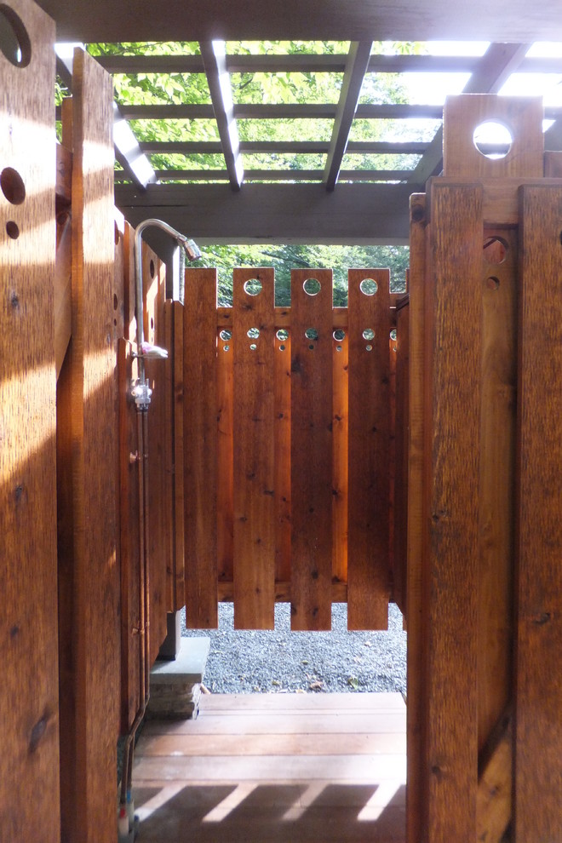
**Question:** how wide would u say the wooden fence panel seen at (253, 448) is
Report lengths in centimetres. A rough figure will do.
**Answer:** I'd put it at 15 centimetres.

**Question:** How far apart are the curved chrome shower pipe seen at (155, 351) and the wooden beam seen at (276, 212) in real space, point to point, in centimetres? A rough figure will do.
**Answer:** The distance is about 121 centimetres.

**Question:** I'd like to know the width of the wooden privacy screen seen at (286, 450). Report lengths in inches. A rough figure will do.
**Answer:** Best guess: 33 inches.

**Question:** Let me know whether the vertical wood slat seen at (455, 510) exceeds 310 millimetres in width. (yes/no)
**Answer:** No.

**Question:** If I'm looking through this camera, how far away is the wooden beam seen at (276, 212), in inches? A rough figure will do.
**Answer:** The depth is 107 inches.

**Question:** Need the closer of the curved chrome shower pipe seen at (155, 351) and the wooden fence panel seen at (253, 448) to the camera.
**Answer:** Pretty sure it's the curved chrome shower pipe.

